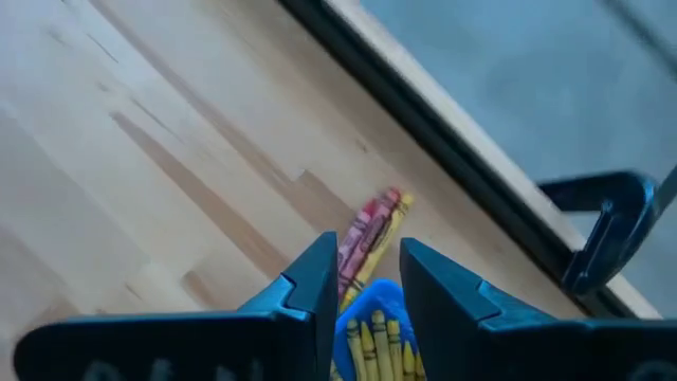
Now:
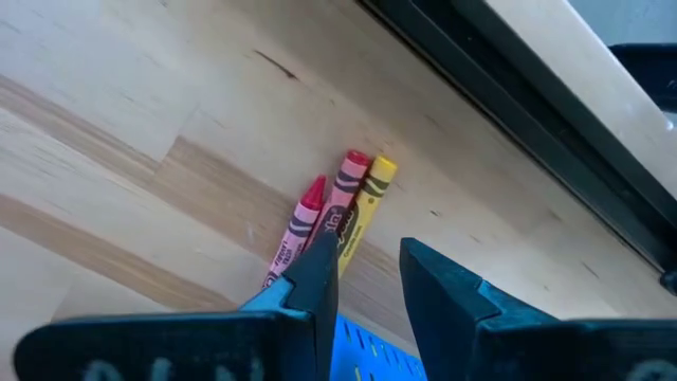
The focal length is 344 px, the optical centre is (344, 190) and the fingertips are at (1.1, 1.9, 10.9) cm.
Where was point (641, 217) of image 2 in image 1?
[545, 245]
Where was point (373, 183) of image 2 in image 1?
[401, 205]
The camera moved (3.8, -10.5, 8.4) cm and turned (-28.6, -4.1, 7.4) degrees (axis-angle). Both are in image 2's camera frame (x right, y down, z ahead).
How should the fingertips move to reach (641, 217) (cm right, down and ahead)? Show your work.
In image 1: (545, 245)
Lens distortion: small
With the camera's turn undone = (545, 245) rotated by (28.6, 4.1, -7.4) degrees = (590, 34)
Shift in y = 34 − 217 = -183 px
Pixels from centre = 34 − 190 = -156 px
Depth = (focal length × move down − pixels from centre × move ahead) / shift = (344 × (-10.5) − (-156) × 8.4) / (-183) = (-3612 − (-1310.4)) / (-183) = -2301.6 / (-183) = 12.6 cm
Right of the camera = (x − centre x) × depth / focal length = (641 − 344) × 12.6 / 344 = 10.9 cm
Down from the camera = (y − centre y) × depth / focal length = (217 − 190) × 12.6 / 344 = 1.0 cm
From the fingertips = (right, down, depth) − fingertips = (10.9, 1.0, 12.6) − (1.1, 1.9, 10.9) = (9.8, -0.9, 1.7) cm
Between the fingers? no
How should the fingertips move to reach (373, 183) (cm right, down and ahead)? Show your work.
In image 1: (401, 205)
Lens distortion: small
With the camera's turn undone = (401, 205) rotated by (28.6, 4.1, -7.4) degrees = (425, 10)
Shift in y = 10 − 183 = -173 px
Pixels from centre = 10 − 190 = -180 px
Depth = (focal length × move down − pixels from centre × move ahead) / shift = (344 × (-10.5) − (-180) × 8.4) / (-173) = (-3612 − (-1512)) / (-173) = -2100 / (-173) = 12.1 cm
Right of the camera = (x − centre x) × depth / focal length = (373 − 344) × 12.1 / 344 = 1.0 cm
Down from the camera = (y − centre y) × depth / focal length = (183 − 190) × 12.1 / 344 = -0.2 cm
From the fingertips = (right, down, depth) − fingertips = (1.0, -0.2, 12.1) − (1.1, 1.9, 10.9) = (-0.1, -2.1, 1.2) cm
Between the fingers? no
